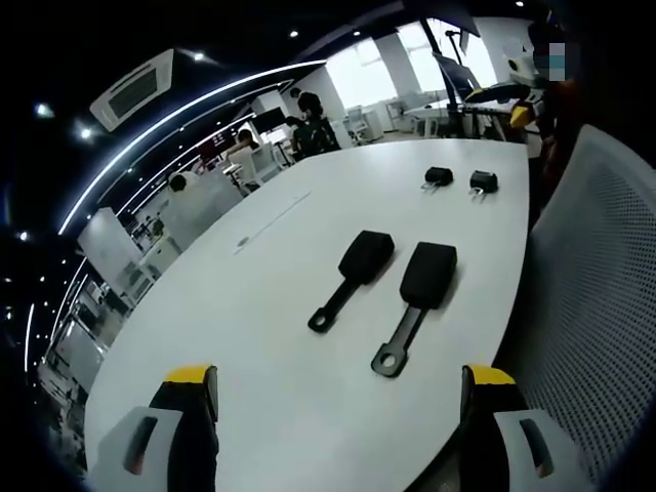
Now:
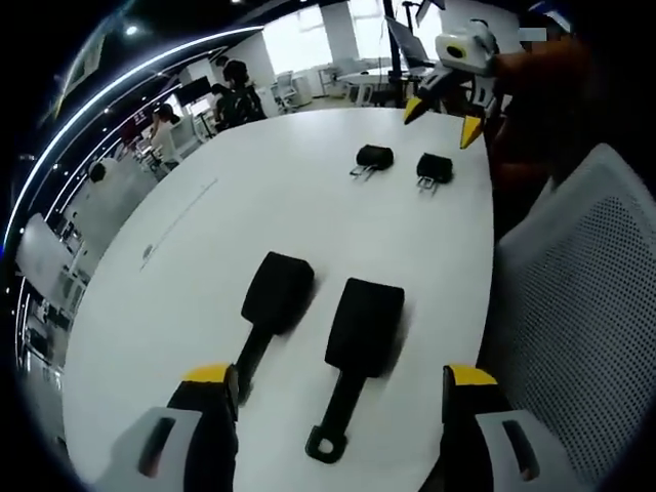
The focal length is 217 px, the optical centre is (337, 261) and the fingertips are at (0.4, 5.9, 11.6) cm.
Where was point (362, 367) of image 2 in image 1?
[426, 301]
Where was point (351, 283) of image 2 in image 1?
[420, 245]
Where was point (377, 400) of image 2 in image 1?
[435, 328]
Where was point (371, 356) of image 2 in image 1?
[432, 293]
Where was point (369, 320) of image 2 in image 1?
[432, 265]
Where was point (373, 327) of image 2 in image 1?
[434, 269]
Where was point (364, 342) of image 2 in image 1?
[428, 278]
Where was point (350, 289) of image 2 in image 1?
[419, 248]
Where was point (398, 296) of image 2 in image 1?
[452, 253]
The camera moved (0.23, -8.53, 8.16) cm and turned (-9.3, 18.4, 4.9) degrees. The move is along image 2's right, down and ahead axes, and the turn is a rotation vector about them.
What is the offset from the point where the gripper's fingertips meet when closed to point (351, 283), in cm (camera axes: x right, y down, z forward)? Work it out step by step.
In image 1: (420, 245)
Lens distortion: small
Corrected for the turn = (420, 245) rotated by (9.3, -18.4, -4.9) degrees = (345, 207)
Disparity in y = 207 - 283 = -76 px
Pixels from centre = 207 - 261 = -54 px
Depth = (focal length * move down - pixels from centre * move ahead) / disparity = (217 * (-8.53) - (-54) * 8.16) / (-76) = (-1851.01 - (-440.64)) / (-76) = -1410.37 / (-76) = 18.6 cm
Right of the camera = (x - centre x) * depth / focal length = (351 - 337) * 18.6 / 217 = 1.2 cm
Down from the camera = (y - centre y) * depth / focal length = (283 - 261) * 18.6 / 217 = 1.9 cm
Offset = (right, down, depth) - fingertips = (1.2, 1.9, 18.6) - (0.4, 5.9, 11.6) = (0.8, -4.0, 7.0) cm
Between the fingers? no
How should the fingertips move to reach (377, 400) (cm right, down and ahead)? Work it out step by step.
In image 1: (435, 328)
Lens distortion: too large to triangulate
Depth: about 14.8 cm
Right of the camera: about 3.2 cm
Down from the camera: about 11.2 cm
Offset = (right, down, depth) - fingertips = (3.2, 11.2, 14.8) - (0.4, 5.9, 11.6) = (2.8, 5.3, 3.2) cm
Between the fingers? no
